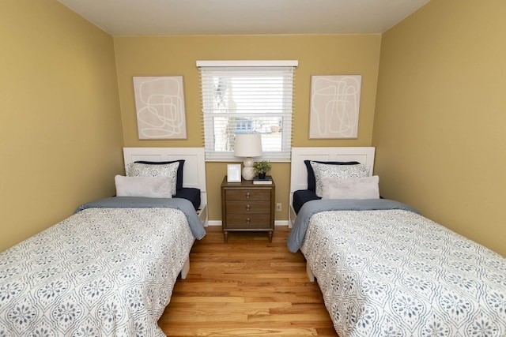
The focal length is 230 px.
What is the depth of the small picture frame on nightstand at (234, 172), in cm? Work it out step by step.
Edges: (234, 164), (234, 182)
Physical size ≈ 22.3 cm
Size in pixels = 182 - 164 = 18 px
Distance = focal length · physical size / size in pixels = 230 · 22.3 / 18 = 284.9 cm
